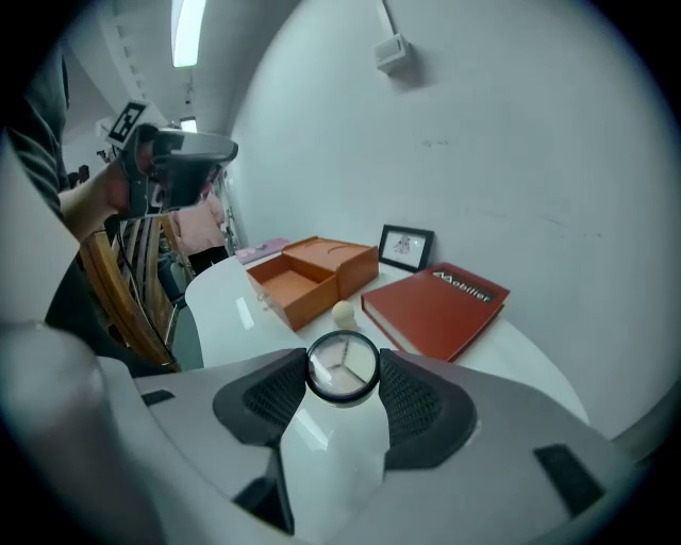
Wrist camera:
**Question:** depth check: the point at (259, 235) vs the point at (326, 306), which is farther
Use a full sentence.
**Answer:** For the point at (259, 235) versus the point at (326, 306), the deeper object is the point at (259, 235).

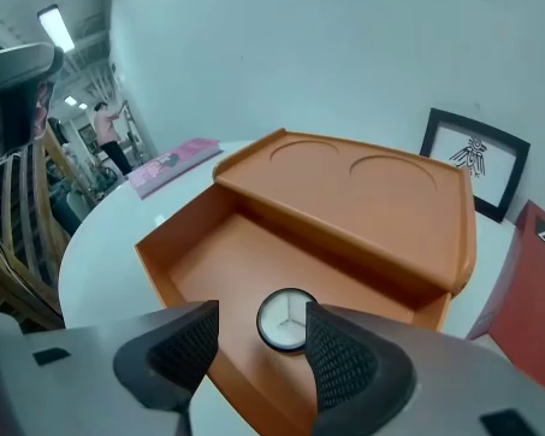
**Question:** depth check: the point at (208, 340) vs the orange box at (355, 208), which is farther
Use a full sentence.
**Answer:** For the point at (208, 340) versus the orange box at (355, 208), the deeper object is the orange box at (355, 208).

